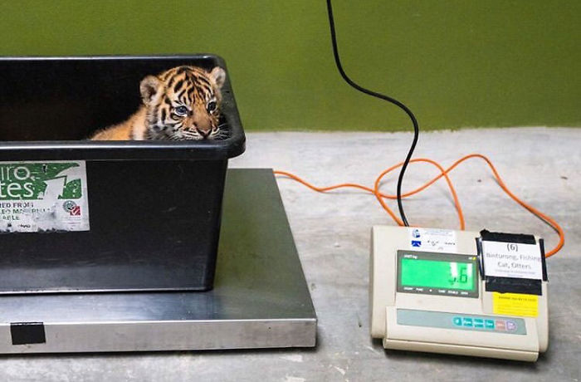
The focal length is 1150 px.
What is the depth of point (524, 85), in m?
2.257
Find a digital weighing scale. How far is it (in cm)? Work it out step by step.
Pixel: (455, 296)
Edge pixels: (372, 269), (548, 327)
Size in the image = sqrt((548 - 372)^2 + (327 - 269)^2) = 185 px
Real size ≈ 26.4 cm
Distance from the camera = focal length * real size / size in the image = 1150 * 26.4 / 185 = 164.1 cm
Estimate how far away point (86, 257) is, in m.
1.633
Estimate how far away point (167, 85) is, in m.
1.723
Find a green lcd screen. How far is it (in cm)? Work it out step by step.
Pixel: (437, 274)
Edge pixels: (401, 271), (473, 277)
Size in the image = sqrt((473 - 401)^2 + (277 - 271)^2) = 72 px
Real size ≈ 10.4 cm
Distance from the camera = focal length * real size / size in the image = 1150 * 10.4 / 72 = 166.1 cm
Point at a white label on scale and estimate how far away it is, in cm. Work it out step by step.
Pixel: (512, 260)
Edge pixels: (482, 255), (542, 265)
Size in the image = sqrt((542 - 482)^2 + (265 - 255)^2) = 61 px
Real size ≈ 8.7 cm
Distance from the camera = focal length * real size / size in the image = 1150 * 8.7 / 61 = 164.0 cm
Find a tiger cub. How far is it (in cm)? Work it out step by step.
Pixel: (173, 108)
Edge pixels: (92, 139), (223, 83)
Size in the image = sqrt((223 - 92)^2 + (139 - 83)^2) = 142 px
Real size ≈ 21.3 cm
Distance from the camera = focal length * real size / size in the image = 1150 * 21.3 / 142 = 172.5 cm
